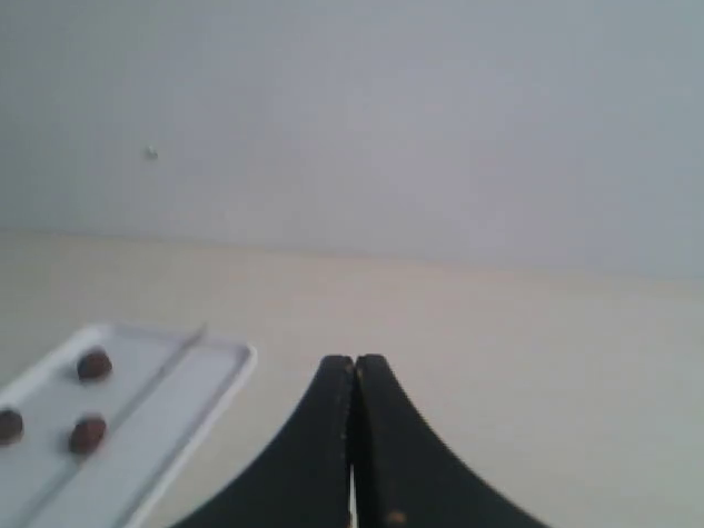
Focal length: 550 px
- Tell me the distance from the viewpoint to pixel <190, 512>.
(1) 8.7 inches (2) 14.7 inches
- (2) 14.7 inches
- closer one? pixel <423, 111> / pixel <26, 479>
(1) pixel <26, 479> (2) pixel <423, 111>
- (1) pixel <26, 479>
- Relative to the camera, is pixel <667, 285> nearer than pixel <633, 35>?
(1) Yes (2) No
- (2) No
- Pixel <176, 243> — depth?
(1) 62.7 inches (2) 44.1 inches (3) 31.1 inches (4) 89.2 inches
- (3) 31.1 inches
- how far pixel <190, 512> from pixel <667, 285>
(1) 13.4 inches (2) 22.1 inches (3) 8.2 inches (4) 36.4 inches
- (2) 22.1 inches
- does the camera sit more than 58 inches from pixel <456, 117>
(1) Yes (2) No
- (2) No
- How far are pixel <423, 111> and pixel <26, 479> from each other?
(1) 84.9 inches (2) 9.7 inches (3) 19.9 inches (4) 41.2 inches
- (3) 19.9 inches
